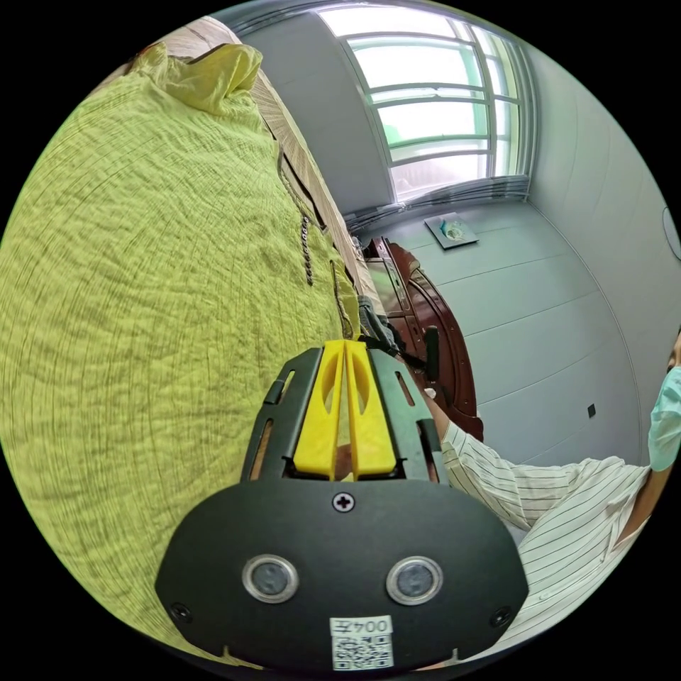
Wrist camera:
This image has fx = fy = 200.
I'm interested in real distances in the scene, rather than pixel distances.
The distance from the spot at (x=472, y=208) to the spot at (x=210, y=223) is three hundred nineteen centimetres.
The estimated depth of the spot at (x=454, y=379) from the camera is one hundred forty-seven centimetres.
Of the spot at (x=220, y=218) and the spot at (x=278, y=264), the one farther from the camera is the spot at (x=278, y=264).
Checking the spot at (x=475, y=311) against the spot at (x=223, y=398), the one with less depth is the spot at (x=223, y=398).
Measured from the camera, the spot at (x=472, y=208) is two hundred centimetres away.
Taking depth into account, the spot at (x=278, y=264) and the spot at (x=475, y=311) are two hundred one centimetres apart.
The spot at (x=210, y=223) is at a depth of twelve centimetres.
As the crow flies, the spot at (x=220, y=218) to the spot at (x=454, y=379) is one hundred seventy-two centimetres.
